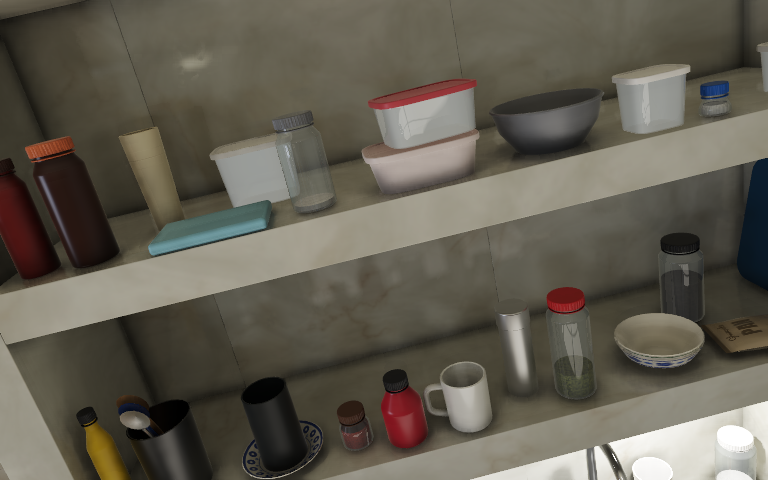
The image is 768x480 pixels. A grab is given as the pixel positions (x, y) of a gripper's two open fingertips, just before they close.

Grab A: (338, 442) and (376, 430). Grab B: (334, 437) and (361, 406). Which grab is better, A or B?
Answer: B

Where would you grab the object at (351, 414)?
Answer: [[335, 428], [371, 417]]

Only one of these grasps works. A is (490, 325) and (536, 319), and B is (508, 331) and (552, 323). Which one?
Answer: A

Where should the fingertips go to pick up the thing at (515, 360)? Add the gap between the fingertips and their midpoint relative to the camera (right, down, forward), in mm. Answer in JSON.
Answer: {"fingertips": [[490, 324], [535, 318]], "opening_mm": 79, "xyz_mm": [230, 146, 1011]}

